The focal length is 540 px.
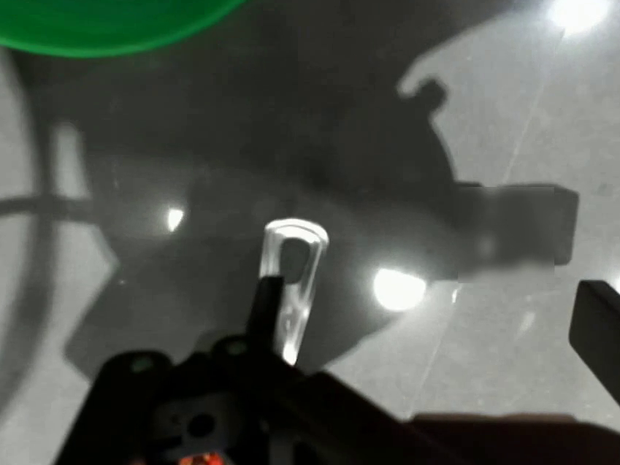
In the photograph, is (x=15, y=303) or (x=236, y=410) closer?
(x=236, y=410)

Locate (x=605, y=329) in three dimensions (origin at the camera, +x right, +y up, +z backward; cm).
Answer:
(7.9, -2.6, -13.9)

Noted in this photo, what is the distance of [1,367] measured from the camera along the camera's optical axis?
7.75 inches

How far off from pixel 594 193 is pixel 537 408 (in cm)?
9.7

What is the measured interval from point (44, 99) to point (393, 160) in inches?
4.60

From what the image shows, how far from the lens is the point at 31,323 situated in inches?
7.62

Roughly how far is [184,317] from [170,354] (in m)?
0.016

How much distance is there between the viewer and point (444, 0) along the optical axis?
7.11 inches

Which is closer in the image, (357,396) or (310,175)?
(357,396)

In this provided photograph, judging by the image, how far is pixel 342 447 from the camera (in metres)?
0.080

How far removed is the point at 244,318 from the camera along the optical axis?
0.203 metres

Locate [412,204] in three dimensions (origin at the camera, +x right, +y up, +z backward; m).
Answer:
(0.038, 0.010, -0.198)

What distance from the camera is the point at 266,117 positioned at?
0.184 metres

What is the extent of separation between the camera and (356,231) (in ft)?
0.652

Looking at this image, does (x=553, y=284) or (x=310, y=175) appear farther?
(x=553, y=284)

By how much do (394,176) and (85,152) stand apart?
0.106m

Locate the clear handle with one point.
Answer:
(296, 260)

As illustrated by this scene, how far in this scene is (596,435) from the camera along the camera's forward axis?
9.0 cm
